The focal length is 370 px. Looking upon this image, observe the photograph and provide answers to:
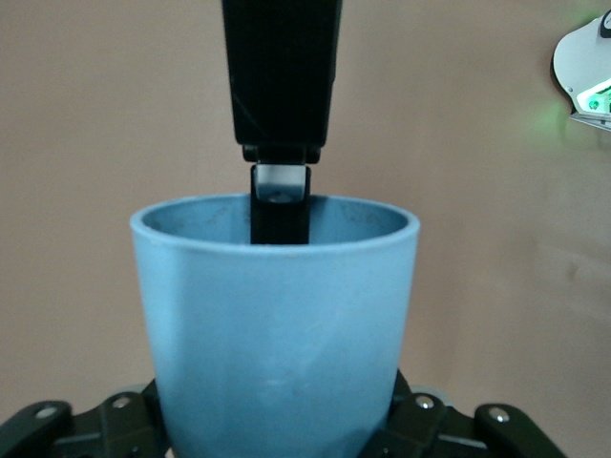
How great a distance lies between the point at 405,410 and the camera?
0.11 metres

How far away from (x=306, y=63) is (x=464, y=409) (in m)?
0.63

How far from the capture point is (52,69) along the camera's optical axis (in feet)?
1.86

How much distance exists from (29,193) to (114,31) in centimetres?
28.5

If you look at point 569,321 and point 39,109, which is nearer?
point 39,109

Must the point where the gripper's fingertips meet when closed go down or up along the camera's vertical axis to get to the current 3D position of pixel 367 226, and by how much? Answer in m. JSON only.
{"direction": "up", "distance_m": 0.065}

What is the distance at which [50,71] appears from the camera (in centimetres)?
56.7

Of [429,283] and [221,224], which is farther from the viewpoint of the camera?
[429,283]

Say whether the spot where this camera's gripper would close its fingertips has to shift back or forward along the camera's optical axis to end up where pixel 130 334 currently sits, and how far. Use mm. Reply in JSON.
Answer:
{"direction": "forward", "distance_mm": 373}

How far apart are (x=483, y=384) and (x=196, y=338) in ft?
2.07

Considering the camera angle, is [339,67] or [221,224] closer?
[221,224]

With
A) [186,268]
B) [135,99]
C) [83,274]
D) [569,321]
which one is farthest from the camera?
[569,321]

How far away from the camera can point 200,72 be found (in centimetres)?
59.6

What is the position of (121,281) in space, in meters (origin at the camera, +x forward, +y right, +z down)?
(0.545, -0.276, 0.072)

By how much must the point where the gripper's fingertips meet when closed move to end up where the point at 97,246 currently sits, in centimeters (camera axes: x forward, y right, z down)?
(38.2, -30.3, -4.2)

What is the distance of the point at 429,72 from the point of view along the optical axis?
641 millimetres

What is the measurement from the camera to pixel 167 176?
0.57 meters

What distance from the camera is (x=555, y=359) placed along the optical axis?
60.8cm

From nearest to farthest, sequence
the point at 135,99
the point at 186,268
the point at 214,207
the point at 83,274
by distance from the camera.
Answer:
the point at 186,268 < the point at 214,207 < the point at 83,274 < the point at 135,99

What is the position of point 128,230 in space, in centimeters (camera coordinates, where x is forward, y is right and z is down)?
(55.4, -27.1, -0.4)

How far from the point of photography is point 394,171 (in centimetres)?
61.3

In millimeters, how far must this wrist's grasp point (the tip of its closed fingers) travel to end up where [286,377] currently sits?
86

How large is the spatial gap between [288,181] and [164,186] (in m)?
0.49

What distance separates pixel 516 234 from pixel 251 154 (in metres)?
0.62

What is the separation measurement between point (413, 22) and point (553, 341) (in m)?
0.60

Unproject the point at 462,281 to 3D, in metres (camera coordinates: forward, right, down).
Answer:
(0.605, 0.253, 0.080)

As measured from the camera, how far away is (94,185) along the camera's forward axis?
556 millimetres
